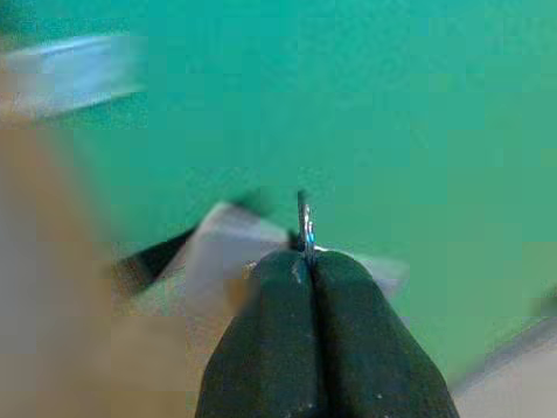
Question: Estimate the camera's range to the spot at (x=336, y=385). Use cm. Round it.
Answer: 6 centimetres

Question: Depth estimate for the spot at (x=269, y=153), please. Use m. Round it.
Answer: 0.22 metres

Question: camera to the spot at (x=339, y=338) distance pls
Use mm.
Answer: 67 millimetres

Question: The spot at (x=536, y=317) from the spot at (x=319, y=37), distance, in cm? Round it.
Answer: 29 centimetres

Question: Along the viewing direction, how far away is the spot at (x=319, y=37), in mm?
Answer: 217 millimetres

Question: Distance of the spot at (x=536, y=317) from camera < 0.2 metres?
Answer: nope

